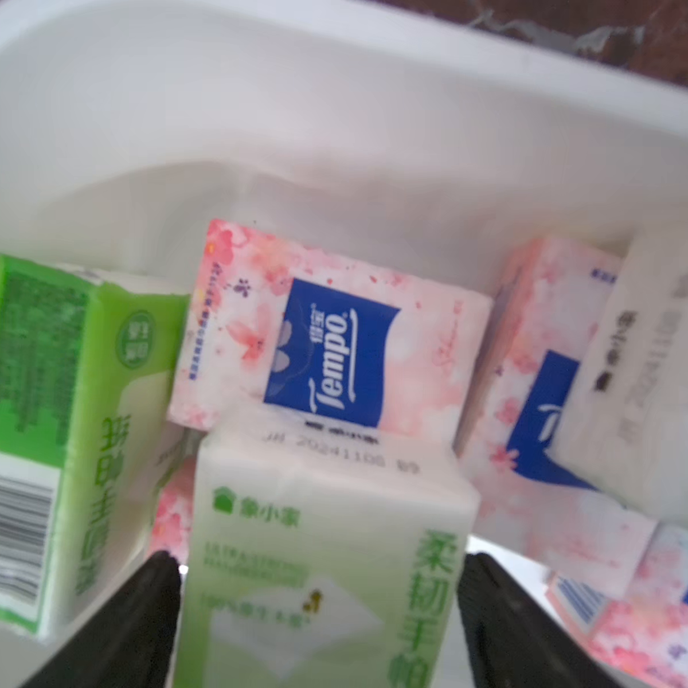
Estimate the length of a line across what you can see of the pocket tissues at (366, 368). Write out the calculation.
Actual span ~ 7.2 cm
Edge pixels: (187, 318), (465, 396)
Span in the image = sqrt((465 - 187)**2 + (396 - 318)**2) = 289 px
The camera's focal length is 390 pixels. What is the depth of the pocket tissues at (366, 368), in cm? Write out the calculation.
Depth = focal length * actual span / span in the image = 390 * 7.2 / 289 = 9.7 cm
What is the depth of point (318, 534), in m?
0.071
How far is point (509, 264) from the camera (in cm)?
11.0
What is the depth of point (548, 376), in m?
0.094
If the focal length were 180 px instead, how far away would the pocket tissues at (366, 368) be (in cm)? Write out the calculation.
Depth = focal length * actual span / span in the image = 180 * 7.2 / 289 = 4.5 cm
